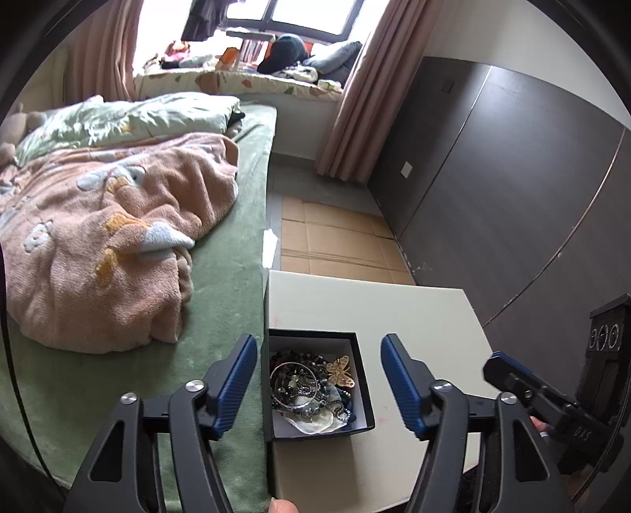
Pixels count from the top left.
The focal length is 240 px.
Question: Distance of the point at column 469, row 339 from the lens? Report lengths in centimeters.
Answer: About 40 cm

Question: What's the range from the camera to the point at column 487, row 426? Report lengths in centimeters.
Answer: About 6 cm

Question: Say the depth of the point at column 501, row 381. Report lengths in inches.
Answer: About 4 in

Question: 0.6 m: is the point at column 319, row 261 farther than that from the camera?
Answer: Yes

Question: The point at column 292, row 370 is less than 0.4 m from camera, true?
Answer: Yes

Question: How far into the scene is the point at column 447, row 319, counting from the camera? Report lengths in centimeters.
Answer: About 42 cm

